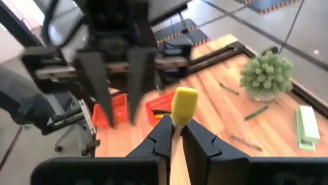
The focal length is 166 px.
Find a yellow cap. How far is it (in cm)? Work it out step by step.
Position in the image: (184, 104)
Edges: (171, 104), (195, 109)
Apparent size = √((195 − 171)² + (109 − 104)²) = 25 px
Physical size ≈ 1.2 cm
Depth = focal length × physical size ÷ apparent size = 166 × 1.2 ÷ 25 = 8.0 cm
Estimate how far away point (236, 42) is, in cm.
78.1
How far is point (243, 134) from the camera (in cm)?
50.2
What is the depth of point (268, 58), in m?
0.494
